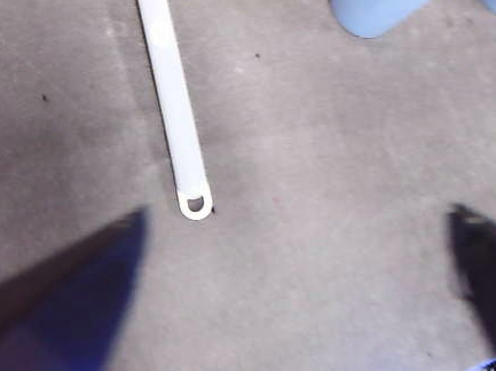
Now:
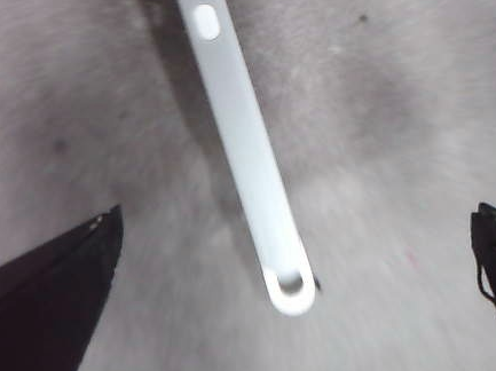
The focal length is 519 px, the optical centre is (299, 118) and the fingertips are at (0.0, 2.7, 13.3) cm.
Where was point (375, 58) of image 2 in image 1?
[263, 79]
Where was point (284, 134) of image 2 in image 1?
[200, 114]
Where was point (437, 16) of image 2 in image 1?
[302, 62]
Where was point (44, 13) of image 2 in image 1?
[45, 16]
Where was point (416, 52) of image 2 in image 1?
[288, 80]
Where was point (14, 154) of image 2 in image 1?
[11, 97]
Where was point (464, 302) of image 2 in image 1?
[306, 232]
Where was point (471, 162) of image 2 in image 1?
[318, 149]
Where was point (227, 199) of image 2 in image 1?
[158, 148]
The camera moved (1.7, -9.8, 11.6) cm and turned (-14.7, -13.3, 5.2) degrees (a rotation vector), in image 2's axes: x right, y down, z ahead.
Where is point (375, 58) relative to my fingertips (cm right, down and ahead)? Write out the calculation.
Same point in image 1: (263, 79)
Lens distortion: small
With the camera's turn undone = (263, 79) rotated by (14.7, 13.3, -5.2) degrees = (376, -64)
Shift in y = -64 - 58 = -122 px
Pixels from centre = -64 - 118 = -182 px
Depth = (focal length · move down - pixels from centre · move ahead) / shift = (519 · (-9.8) - (-182) · 11.6) / (-122) = (-5086.2 - (-2111.2)) / (-122) = -2975 / (-122) = 24.4 cm
Right of the camera = (x - centre x) · depth / focal length = (375 - 299) · 24.4 / 519 = 3.6 cm
Down from the camera = (y - centre y) · depth / focal length = (58 - 118) · 24.4 / 519 = -2.8 cm
From the fingertips = (right, down, depth) - fingertips = (3.6, -2.8, 24.4) - (0.0, 2.7, 13.3) = (3.6, -5.5, 11.1) cm
Between the fingers? no
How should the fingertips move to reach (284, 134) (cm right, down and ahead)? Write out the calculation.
Same point in image 1: (200, 114)
Lens distortion: small
With the camera's turn undone = (200, 114) rotated by (14.7, 13.3, -5.2) degrees = (315, -18)
Shift in y = -18 - 134 = -152 px
Pixels from centre = -18 - 118 = -136 px
Depth = (focal length · move down - pixels from centre · move ahead) / shift = (519 · (-9.8) - (-136) · 11.6) / (-152) = (-5086.2 - (-1577.6)) / (-152) = -3508.6 / (-152) = 23.1 cm
Right of the camera = (x - centre x) · depth / focal length = (284 - 299) · 23.1 / 519 = -0.7 cm
Down from the camera = (y - centre y) · depth / focal length = (134 - 118) · 23.1 / 519 = 0.7 cm
From the fingertips = (right, down, depth) - fingertips = (-0.7, 0.7, 23.1) - (0.0, 2.7, 13.3) = (-0.7, -2.0, 9.8) cm
Between the fingers? no
